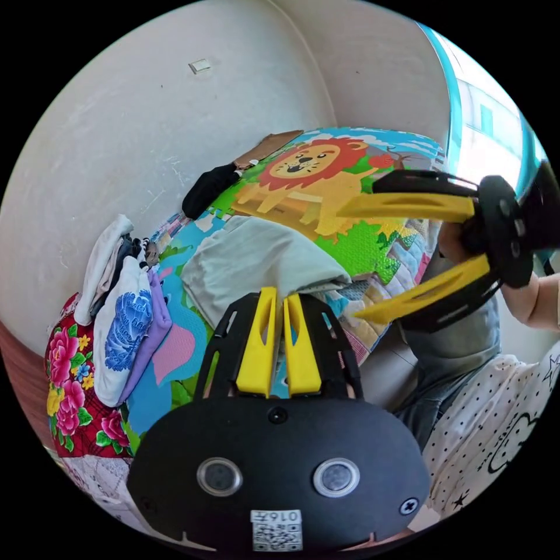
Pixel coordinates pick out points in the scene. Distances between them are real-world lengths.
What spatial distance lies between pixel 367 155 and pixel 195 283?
27.35 inches

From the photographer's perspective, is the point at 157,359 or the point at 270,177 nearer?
the point at 157,359

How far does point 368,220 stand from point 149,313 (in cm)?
54.9

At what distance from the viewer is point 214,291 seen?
355 millimetres

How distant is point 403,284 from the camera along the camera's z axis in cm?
27.7

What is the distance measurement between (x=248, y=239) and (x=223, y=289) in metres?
0.138

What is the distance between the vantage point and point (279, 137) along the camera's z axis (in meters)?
0.896

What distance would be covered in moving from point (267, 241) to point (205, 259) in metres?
0.184

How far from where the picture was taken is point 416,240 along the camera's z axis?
0.270 meters

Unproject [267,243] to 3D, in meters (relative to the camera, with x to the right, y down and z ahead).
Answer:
(-0.032, -0.093, 0.357)

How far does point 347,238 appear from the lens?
305mm

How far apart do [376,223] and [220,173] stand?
737 millimetres

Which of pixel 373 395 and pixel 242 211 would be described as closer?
pixel 242 211

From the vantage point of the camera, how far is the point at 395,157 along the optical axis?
362mm

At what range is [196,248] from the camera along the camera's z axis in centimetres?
54.7

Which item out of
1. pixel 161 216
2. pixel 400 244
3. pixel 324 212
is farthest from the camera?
pixel 161 216

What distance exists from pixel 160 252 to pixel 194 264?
489mm

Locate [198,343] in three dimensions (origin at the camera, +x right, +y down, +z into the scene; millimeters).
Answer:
(-190, 134, 334)

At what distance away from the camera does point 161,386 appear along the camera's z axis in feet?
1.036

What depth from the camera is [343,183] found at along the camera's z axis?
38.9 centimetres

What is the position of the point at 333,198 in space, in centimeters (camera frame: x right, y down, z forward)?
(13.5, -22.4, 37.5)

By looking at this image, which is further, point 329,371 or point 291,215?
point 291,215

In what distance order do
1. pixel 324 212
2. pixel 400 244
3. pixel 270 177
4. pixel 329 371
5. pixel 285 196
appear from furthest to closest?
1. pixel 270 177
2. pixel 285 196
3. pixel 324 212
4. pixel 400 244
5. pixel 329 371
